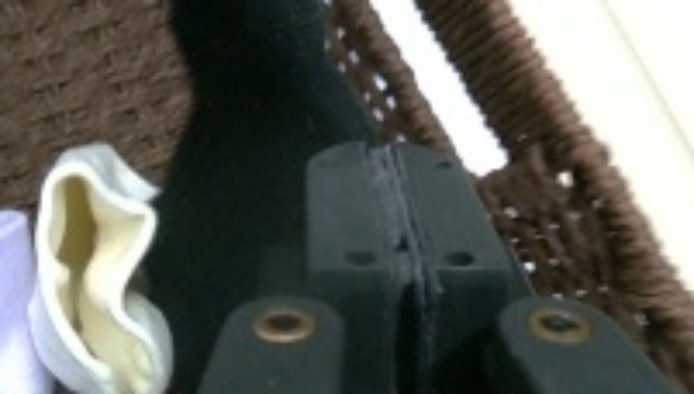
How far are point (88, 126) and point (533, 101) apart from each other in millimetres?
151

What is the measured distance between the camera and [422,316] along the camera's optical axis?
0.082m

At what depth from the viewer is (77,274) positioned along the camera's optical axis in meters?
0.184

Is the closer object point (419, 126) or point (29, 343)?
point (29, 343)

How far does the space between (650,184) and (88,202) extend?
20.8 cm

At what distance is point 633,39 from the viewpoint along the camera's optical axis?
267 mm

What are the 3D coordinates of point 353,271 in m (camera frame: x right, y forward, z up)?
(0.001, 0.079, -0.008)

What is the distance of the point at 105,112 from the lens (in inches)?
10.12

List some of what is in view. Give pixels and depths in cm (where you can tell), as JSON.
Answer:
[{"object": "brown wicker basket", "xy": [540, 212], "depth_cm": 20.1}, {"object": "rolled cream sock", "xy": [94, 271], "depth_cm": 18.5}, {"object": "long black sock", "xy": [243, 39]}]

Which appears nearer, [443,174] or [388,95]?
[443,174]

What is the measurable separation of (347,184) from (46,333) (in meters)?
0.134

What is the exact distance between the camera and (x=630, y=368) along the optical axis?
2.67 inches

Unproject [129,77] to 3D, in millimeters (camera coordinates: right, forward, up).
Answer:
(-79, 265, 43)

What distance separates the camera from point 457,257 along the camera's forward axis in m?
0.084

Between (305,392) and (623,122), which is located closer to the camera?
(305,392)

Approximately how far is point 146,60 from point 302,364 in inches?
8.84

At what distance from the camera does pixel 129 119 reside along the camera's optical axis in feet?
0.854

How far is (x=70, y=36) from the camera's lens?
261 mm
